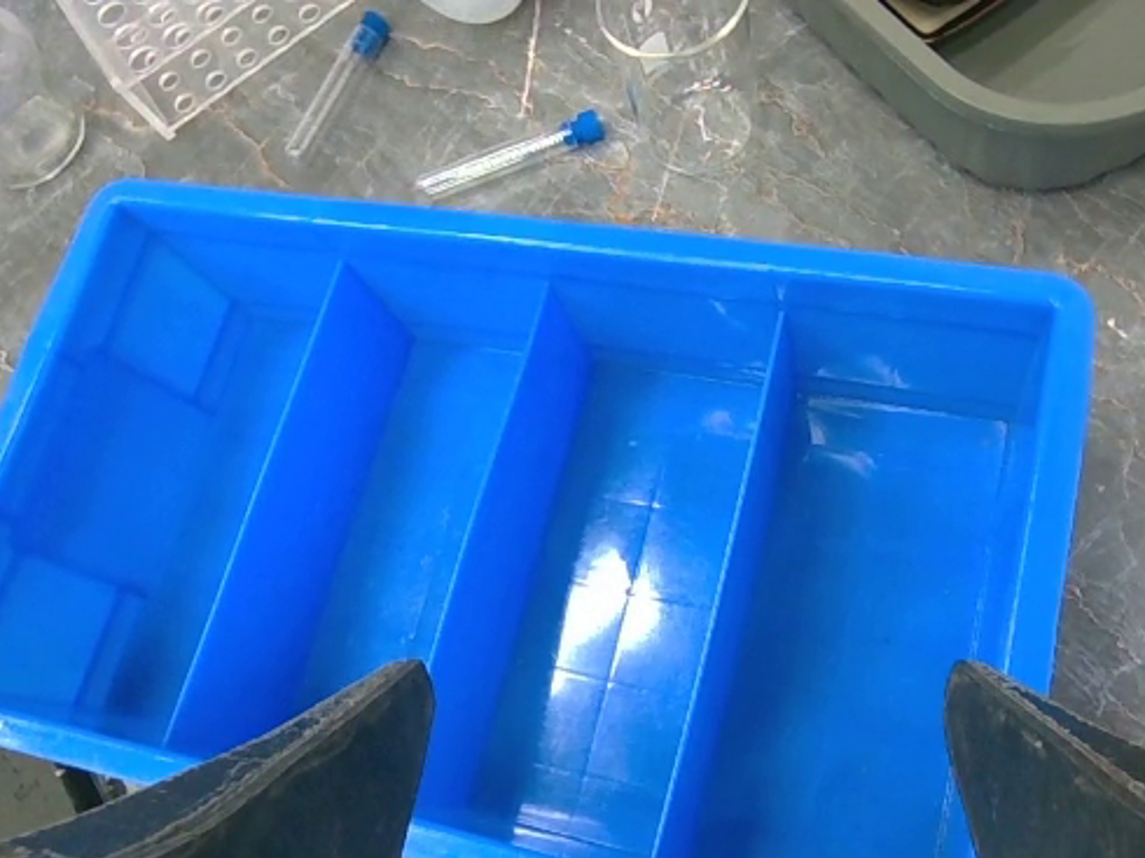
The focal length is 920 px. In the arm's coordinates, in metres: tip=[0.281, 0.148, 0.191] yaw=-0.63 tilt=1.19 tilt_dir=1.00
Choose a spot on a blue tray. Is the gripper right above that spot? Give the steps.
Blue tray: at (688, 501)
Spot straight below the gripper: (766, 781)
Gap right in the image ≈ -0.026 m
Gap up in the image ≈ 0.104 m
Image right, in the arm's axes = (cos(yaw), sin(yaw)) = (cos(-0.63), sin(-0.63)) = (0.808, -0.589)
Image up, in the arm's axes = (-sin(yaw), cos(yaw)) = (0.589, 0.808)
Move = gap right × image right + gap up × image up = -0.026 × (0.808, -0.589) + 0.104 × (0.589, 0.808) = (0.040, 0.099) m
Target = tip + move = (0.281, 0.148) + (0.040, 0.099) = (0.321, 0.247) m
Length of the move = √(0.040² + 0.099²) = 0.107 m
Lined up (within 0.02 m)? 0.107 ≥ 0.02, so no
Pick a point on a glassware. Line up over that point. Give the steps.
Glassware: at (683, 47)
Spot straight below the gripper: (766, 781)
Gap right in the image ≈ -0.027 m
Gap up in the image ≈ 0.323 m
Image right, in the arm's axes = (cos(yaw), sin(yaw)) = (cos(-0.63), sin(-0.63)) = (0.808, -0.589)
Image up, in the arm's axes = (-sin(yaw), cos(yaw)) = (0.589, 0.808)
Move = gap right × image right + gap up × image up = -0.027 × (0.808, -0.589) + 0.323 × (0.589, 0.808) = (0.168, 0.277) m
Target = tip + move = (0.281, 0.148) + (0.168, 0.277) = (0.449, 0.425) m
Length of the move = √(0.168² + 0.277²) = 0.324 m
Lined up before moving (within 0.02 m)? 0.324 ≥ 0.02, so no
